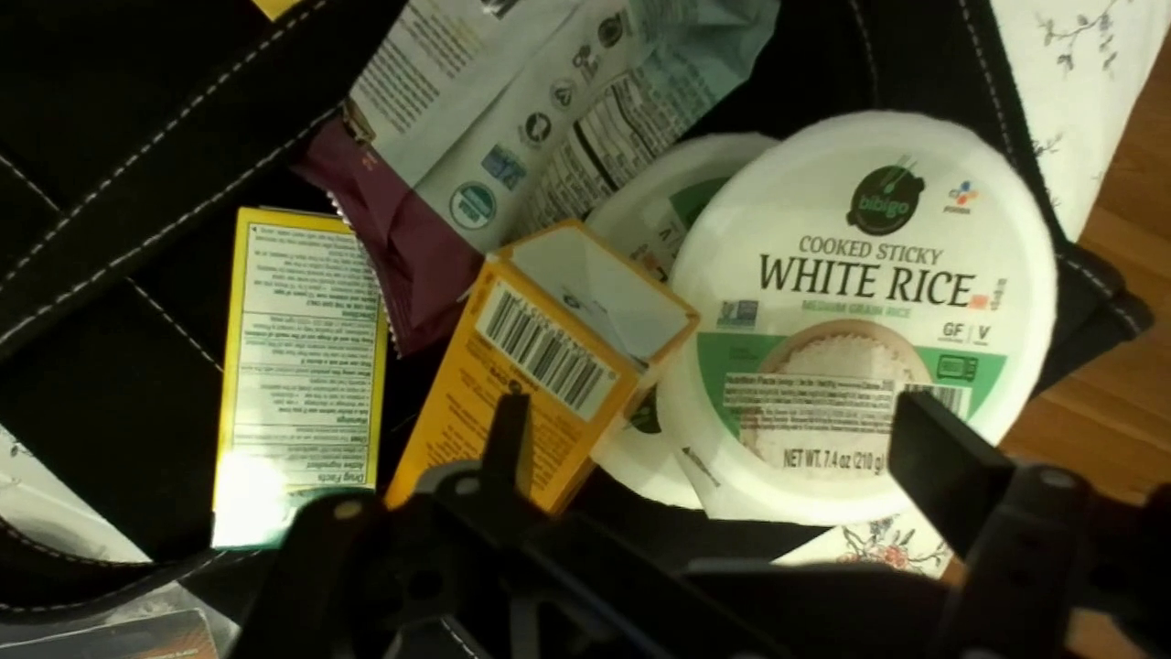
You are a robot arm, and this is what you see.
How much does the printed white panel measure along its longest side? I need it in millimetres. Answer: Looks like 80 mm.
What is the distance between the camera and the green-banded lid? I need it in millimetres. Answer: The green-banded lid sits about 214 mm away.
